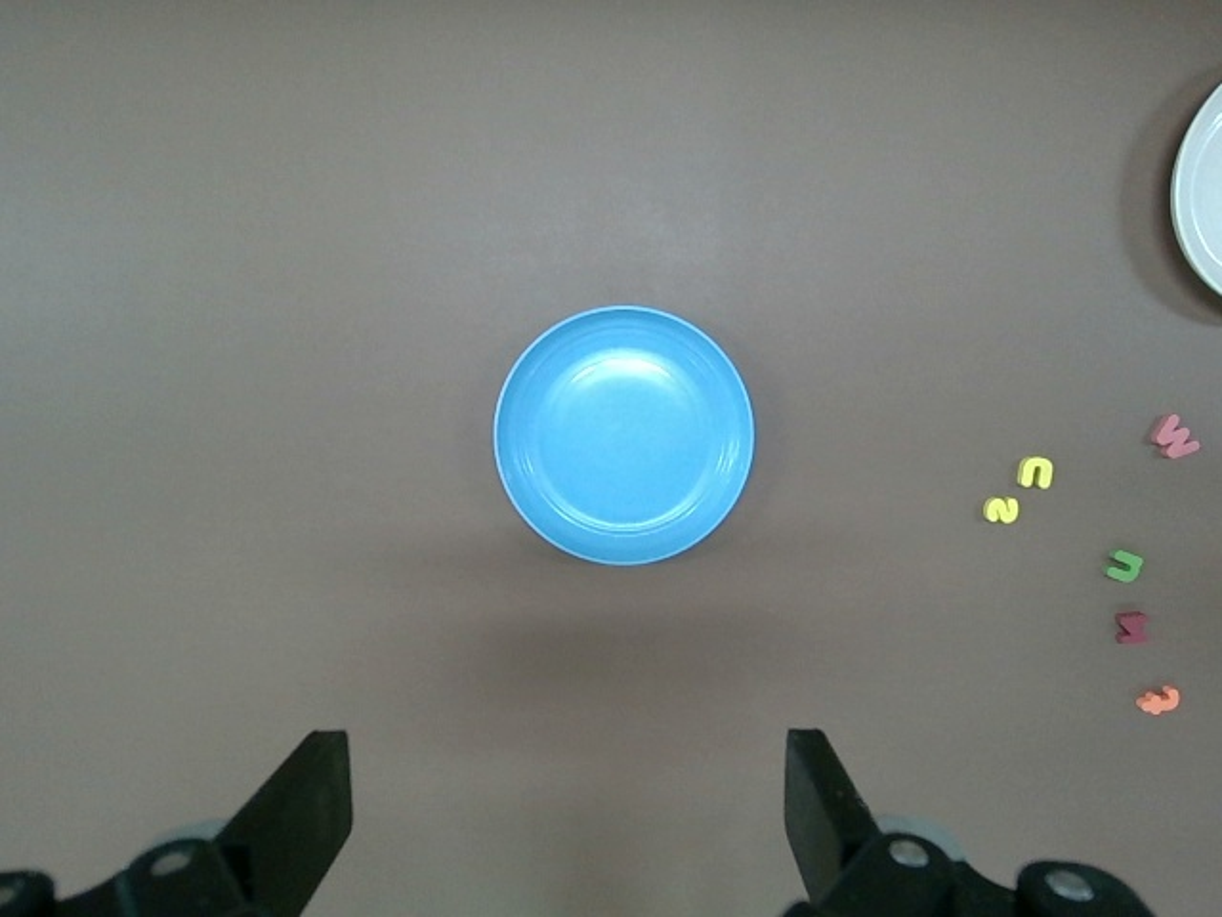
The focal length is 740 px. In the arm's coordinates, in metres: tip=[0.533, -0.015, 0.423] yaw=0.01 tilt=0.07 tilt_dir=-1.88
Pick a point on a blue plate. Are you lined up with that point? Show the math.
Blue plate: pixel (621, 428)
Spot straight below the gripper: (616, 461)
Offset right in the picture ~ 0.004 m
Offset up in the picture ~ 0.025 m
Picture right, in the arm's axes = (cos(yaw), sin(yaw)) = (cos(0.01), sin(0.01)) = (1.000, 0.010)
Picture up, in the arm's axes = (-sin(yaw), cos(yaw)) = (-0.010, 1.000)
Move = offset right * picture right + offset up * picture up = 0.004 * (1.000, 0.010) + 0.025 * (-0.010, 1.000) = (0.004, 0.025) m
Goal = tip + move = (0.533, -0.015) + (0.004, 0.025) = (0.537, 0.010) m
Distance to move = sqrt(0.004**2 + 0.025**2) = 0.025 m
Lined up (within 0.02 m)? 0.025 >= 0.02, so no
